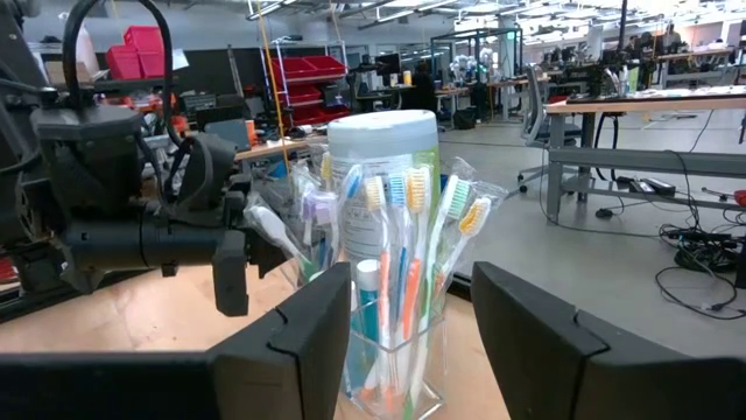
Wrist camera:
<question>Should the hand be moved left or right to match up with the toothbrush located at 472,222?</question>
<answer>Horizontally, the toothbrush located at 472,222 is offset from the gripper to the right.</answer>
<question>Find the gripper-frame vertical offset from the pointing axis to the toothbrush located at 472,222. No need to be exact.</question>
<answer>The gripper's vertical error to the toothbrush located at 472,222, expressed in its own frame, is 4 cm down.</answer>
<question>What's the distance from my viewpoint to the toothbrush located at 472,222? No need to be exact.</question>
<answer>The toothbrush located at 472,222 is at a depth of 25 cm.</answer>
